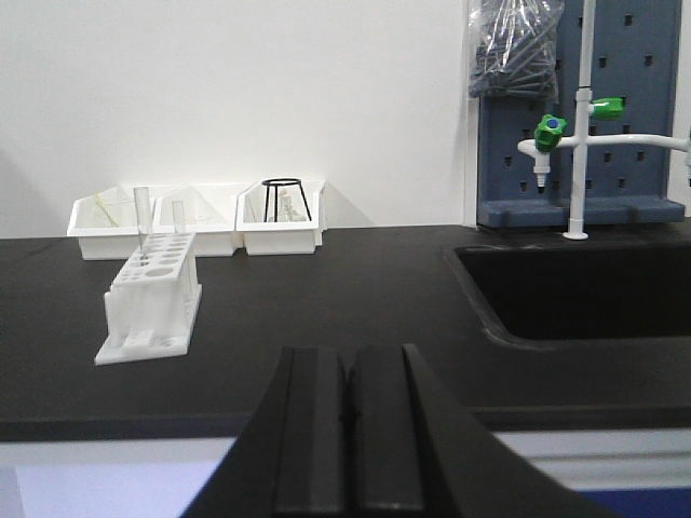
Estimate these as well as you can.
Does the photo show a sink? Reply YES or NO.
YES
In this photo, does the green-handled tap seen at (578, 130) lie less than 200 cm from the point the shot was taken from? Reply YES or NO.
YES
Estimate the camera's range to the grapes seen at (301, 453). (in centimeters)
not found
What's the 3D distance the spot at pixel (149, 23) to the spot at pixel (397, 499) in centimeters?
124
